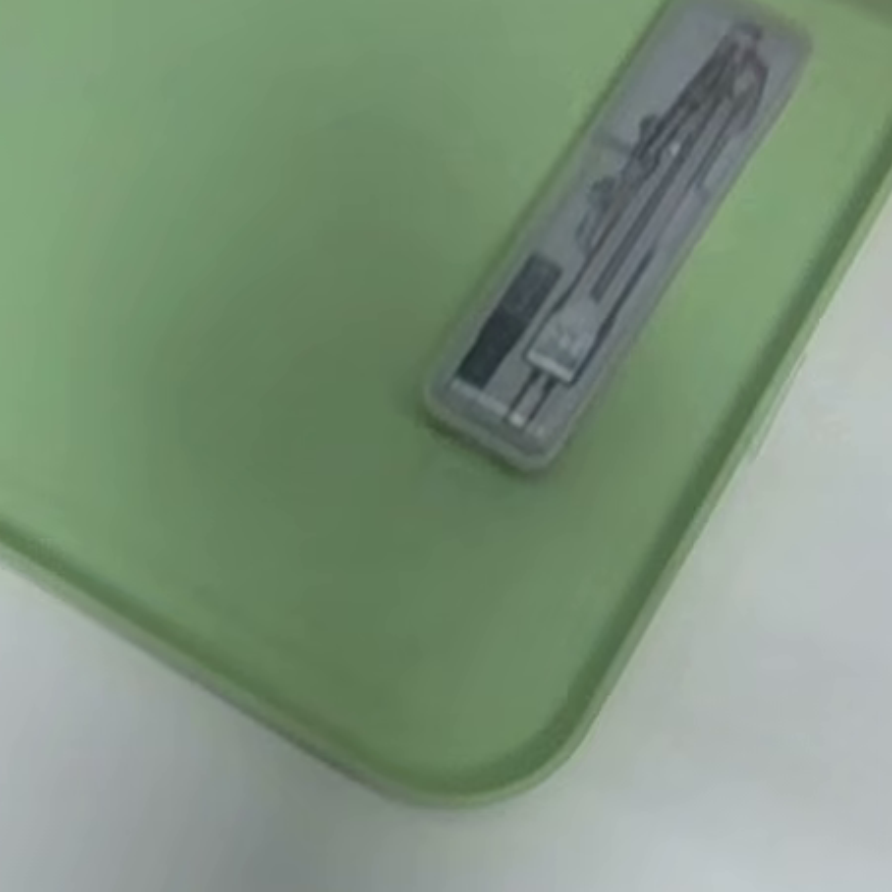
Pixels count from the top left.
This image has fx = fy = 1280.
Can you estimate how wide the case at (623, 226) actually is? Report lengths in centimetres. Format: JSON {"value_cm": 3.7}
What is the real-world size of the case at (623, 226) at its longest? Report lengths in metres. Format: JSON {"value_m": 0.136}
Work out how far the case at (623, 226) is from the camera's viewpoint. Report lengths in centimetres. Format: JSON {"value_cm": 30.7}
